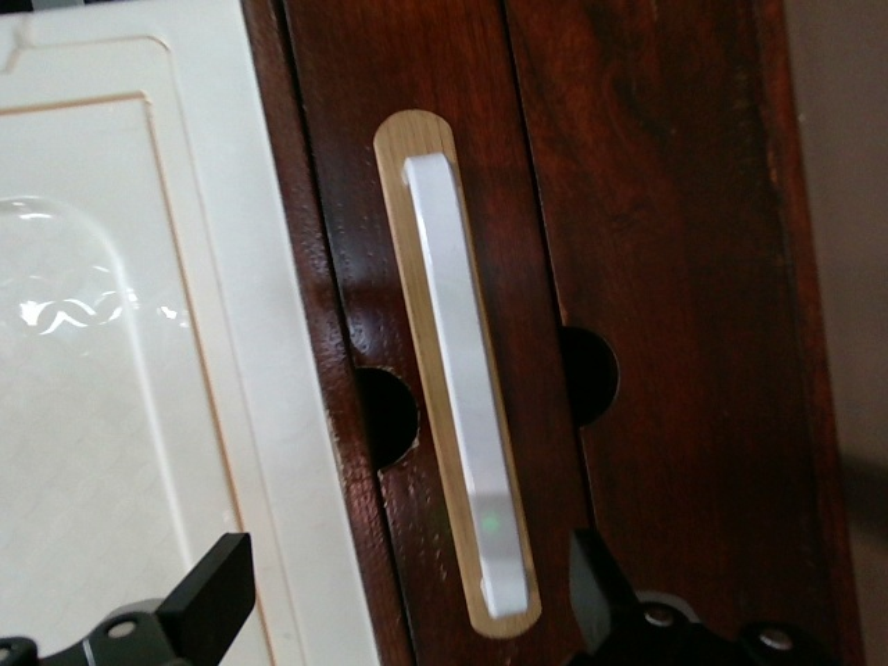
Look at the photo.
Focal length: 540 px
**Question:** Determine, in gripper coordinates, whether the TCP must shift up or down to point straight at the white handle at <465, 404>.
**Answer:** Up.

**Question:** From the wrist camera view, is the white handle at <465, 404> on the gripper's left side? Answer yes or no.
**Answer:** No.

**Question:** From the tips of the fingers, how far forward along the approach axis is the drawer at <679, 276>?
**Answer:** 61 mm.

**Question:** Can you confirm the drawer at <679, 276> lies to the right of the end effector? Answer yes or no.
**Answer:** Yes.

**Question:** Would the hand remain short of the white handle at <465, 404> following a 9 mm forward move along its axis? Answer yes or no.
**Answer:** Yes.

